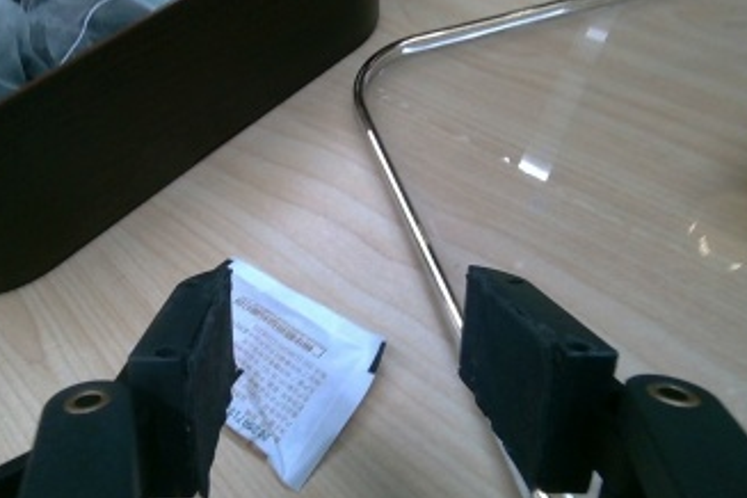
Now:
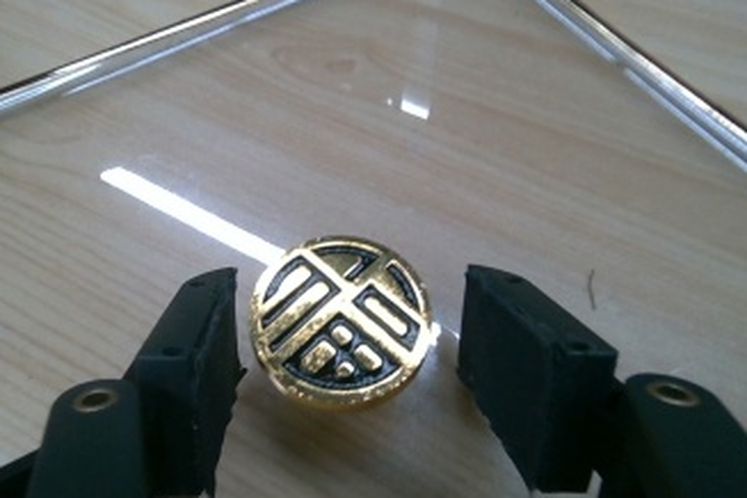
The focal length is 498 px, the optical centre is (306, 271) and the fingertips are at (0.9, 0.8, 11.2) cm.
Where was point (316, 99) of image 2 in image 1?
[721, 45]
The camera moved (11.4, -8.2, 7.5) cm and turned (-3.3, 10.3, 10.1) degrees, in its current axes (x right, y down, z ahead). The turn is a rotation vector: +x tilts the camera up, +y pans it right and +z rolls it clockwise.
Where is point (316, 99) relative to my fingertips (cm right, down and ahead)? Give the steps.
In image 1: (721, 45)
Lens distortion: small
Corrected for the turn = (721, 45) rotated by (3.3, -10.3, -10.1) degrees = (555, -19)
Shift in x = 555 - 316 = 239 px
Pixels from centre = 555 - 306 = 249 px
Depth = (focal length * move right - pixels from centre * move ahead) / shift = (498 * 11.4 - 249 * 7.5) / 239 = (5677.2 - 1867.5) / 239 = 3809.7 / 239 = 15.9 cm
Right of the camera = (x - centre x) * depth / focal length = (316 - 306) * 15.9 / 498 = 0.3 cm
Down from the camera = (y - centre y) * depth / focal length = (99 - 271) * 15.9 / 498 = -5.5 cm
Offset = (right, down, depth) - fingertips = (0.3, -5.5, 15.9) - (0.9, 0.8, 11.2) = (-0.6, -6.3, 4.7) cm
Between the fingers? no
